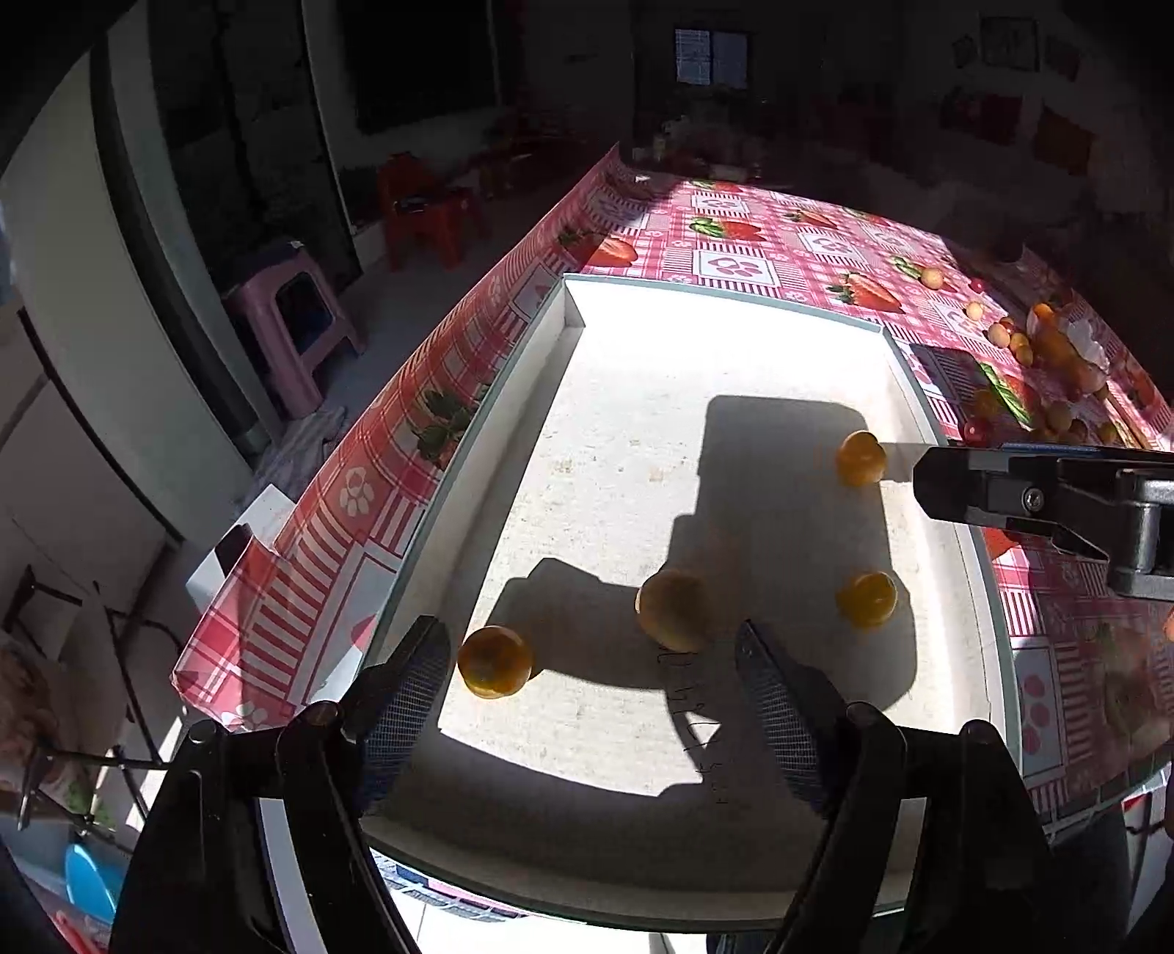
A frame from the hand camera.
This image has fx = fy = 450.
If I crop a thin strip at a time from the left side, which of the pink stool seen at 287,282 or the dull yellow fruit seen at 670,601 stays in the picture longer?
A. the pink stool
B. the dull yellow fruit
B. the dull yellow fruit
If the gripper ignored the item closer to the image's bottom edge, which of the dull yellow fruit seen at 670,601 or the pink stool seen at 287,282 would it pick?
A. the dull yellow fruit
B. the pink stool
B. the pink stool
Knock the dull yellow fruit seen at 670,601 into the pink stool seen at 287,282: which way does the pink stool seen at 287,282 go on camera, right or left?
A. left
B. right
A. left
